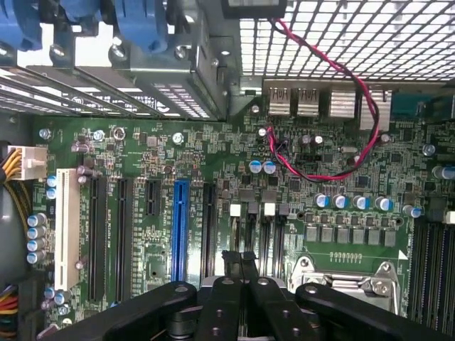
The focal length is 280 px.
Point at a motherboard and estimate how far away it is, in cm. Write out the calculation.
Location: (173, 193)
Endpoints: (75, 219), (424, 208)
Span in pixels = sqrt((424 - 75)^2 + (219 - 208)^2) = 349 px
Physical span ≈ 24.6 cm
Depth = focal length * physical span / span in pixels = 280 * 24.6 / 349 = 19.7 cm
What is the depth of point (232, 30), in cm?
10.3
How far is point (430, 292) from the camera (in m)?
0.19
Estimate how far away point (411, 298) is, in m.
0.19
